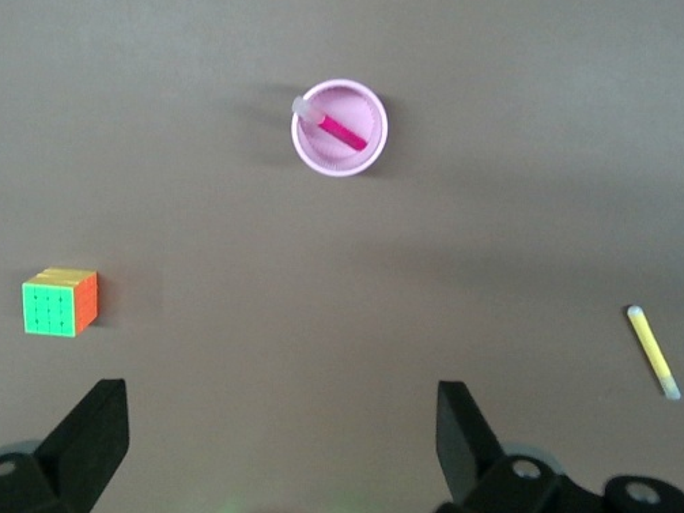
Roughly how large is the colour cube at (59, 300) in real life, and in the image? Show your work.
Actual size ≈ 7.9 cm
Endpoints: (59, 268), (59, 335)
Size in the image = 335 − 268 = 67 px
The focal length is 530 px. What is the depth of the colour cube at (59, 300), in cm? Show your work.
Distance from the camera = focal length × actual size ÷ size in the image = 530 × 7.9 ÷ 67 = 62.5 cm
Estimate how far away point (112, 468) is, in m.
0.139
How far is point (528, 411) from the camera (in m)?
0.656
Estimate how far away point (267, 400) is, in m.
0.669
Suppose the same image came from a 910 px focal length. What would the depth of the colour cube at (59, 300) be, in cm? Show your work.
Distance from the camera = focal length × actual size ÷ size in the image = 910 × 7.9 ÷ 67 = 107.3 cm
